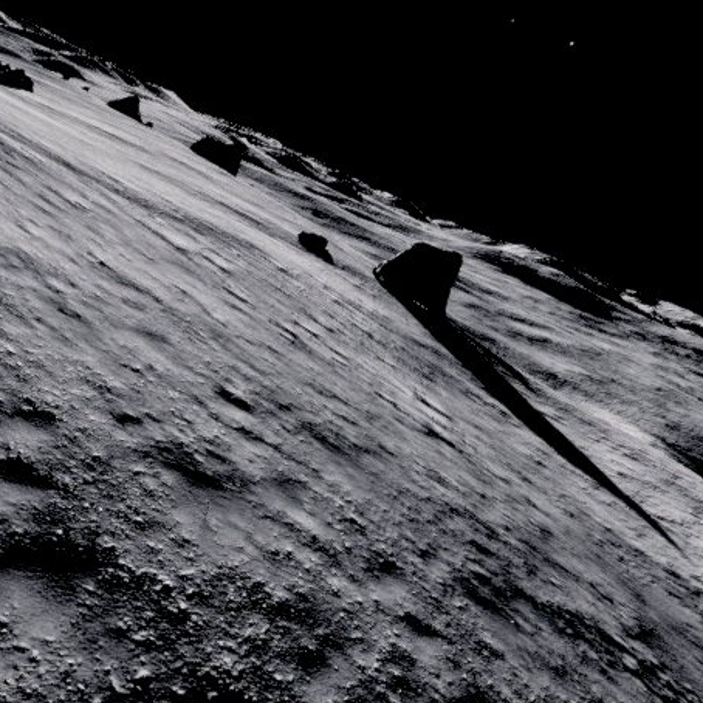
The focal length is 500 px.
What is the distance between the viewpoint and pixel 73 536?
4.99 meters

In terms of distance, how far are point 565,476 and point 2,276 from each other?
2401 cm

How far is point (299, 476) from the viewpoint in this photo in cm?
886

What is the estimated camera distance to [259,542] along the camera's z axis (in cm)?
673

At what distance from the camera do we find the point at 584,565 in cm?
1458

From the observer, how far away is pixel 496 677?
7.61 meters

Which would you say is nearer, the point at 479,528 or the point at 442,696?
the point at 442,696

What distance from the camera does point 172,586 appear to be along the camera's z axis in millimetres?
5272

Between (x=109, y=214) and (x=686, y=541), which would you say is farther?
(x=686, y=541)

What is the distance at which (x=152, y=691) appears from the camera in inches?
167

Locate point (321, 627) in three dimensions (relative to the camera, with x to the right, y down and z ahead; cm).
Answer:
(-40, 354, 615)

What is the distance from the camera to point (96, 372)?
299 inches

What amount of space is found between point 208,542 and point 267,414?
13.5ft

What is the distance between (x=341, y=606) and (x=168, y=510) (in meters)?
2.73

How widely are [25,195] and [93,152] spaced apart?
1733 centimetres

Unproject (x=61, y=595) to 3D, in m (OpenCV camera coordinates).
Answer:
(-2.79, 2.35, 4.41)

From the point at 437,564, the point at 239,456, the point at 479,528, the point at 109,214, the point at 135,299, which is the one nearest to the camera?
the point at 239,456

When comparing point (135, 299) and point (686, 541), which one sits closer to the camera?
point (135, 299)

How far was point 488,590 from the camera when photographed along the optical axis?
31.9 feet

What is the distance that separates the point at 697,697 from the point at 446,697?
9.37m

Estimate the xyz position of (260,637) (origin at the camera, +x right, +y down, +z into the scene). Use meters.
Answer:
(-1.05, 3.29, 5.46)

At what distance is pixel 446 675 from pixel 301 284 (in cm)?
2019

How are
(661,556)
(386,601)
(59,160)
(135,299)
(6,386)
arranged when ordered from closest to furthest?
(6,386)
(386,601)
(135,299)
(59,160)
(661,556)
